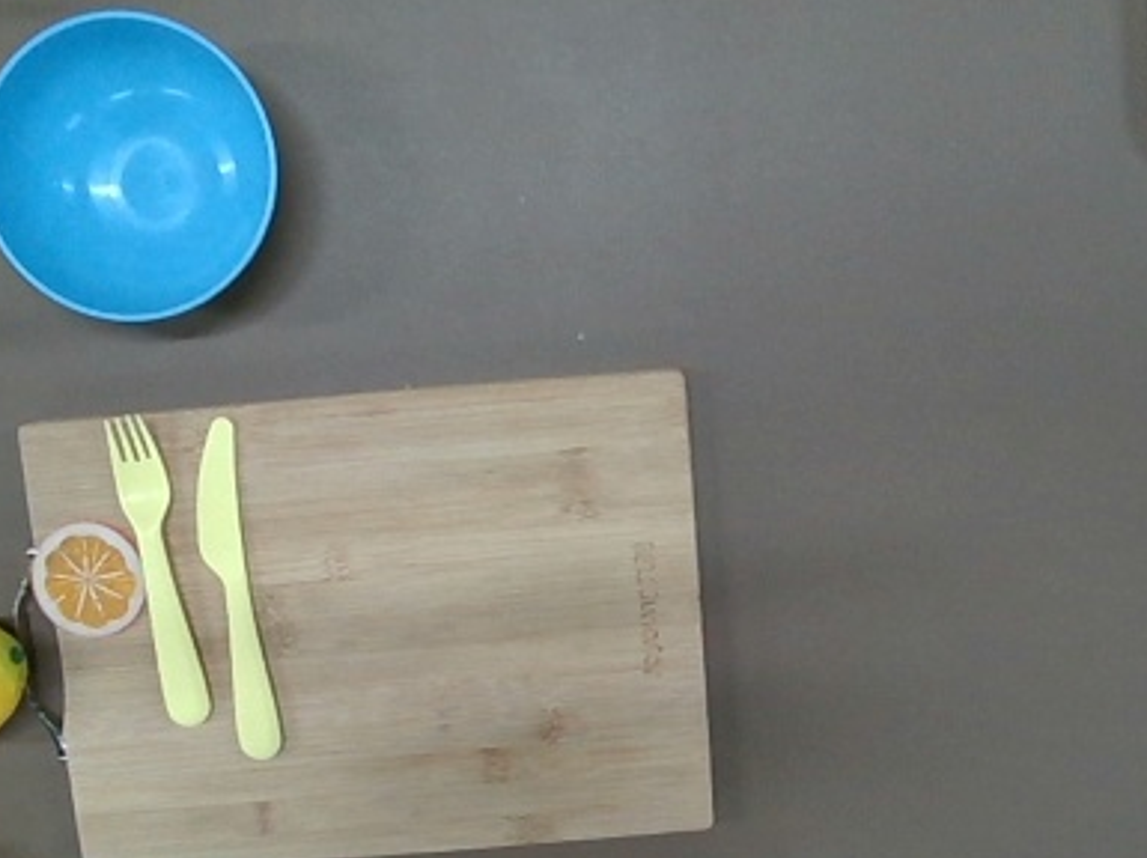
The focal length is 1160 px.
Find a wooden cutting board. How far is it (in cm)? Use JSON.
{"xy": [469, 552], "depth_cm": 57.7}
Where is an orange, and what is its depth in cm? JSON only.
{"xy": [84, 576], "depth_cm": 57.4}
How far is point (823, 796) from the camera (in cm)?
60.8
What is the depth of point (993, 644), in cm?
59.9
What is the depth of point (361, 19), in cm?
55.6
